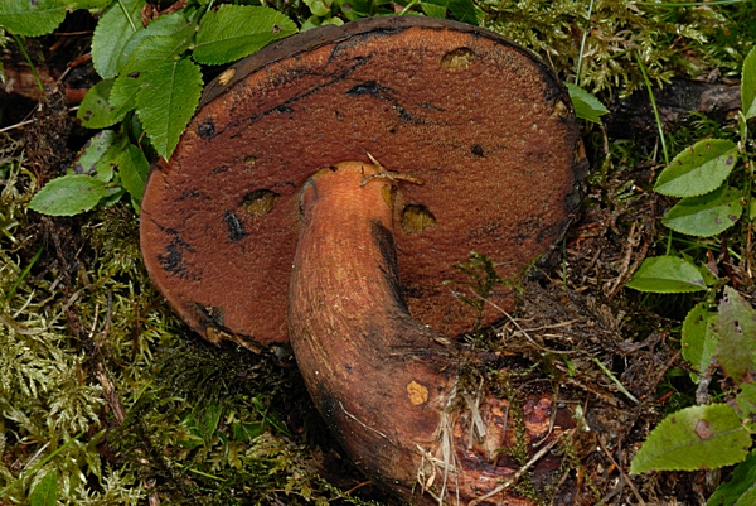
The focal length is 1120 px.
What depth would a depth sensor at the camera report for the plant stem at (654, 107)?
14 inches

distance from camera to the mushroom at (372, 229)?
12 inches

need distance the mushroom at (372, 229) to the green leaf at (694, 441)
4 inches

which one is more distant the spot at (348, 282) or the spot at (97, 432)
The spot at (97, 432)

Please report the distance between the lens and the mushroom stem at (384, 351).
11 inches

